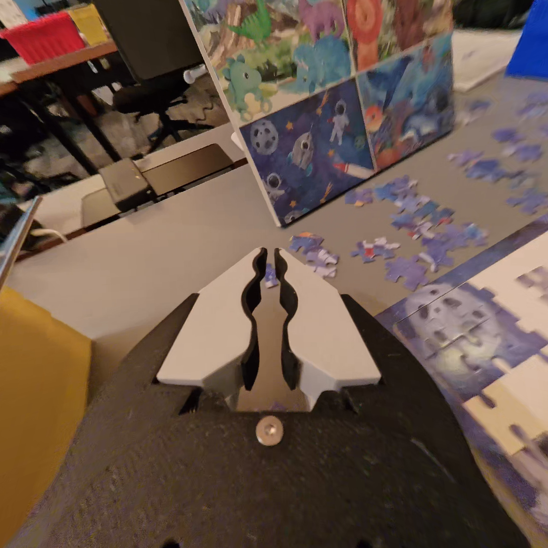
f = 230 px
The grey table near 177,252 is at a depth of 28 cm.
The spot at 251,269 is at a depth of 11 cm.
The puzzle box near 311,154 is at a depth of 26 cm.
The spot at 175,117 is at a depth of 251 cm.
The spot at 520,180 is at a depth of 26 cm.
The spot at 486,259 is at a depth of 21 cm.
